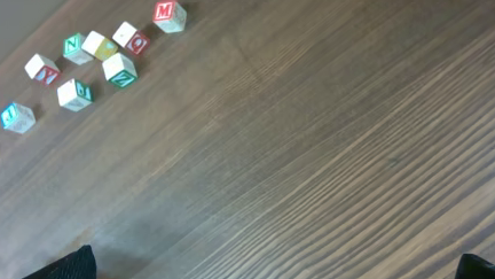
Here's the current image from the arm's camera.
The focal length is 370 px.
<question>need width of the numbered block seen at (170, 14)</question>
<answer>4.1 centimetres</answer>
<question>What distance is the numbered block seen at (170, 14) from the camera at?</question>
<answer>The depth is 48.3 centimetres.</answer>
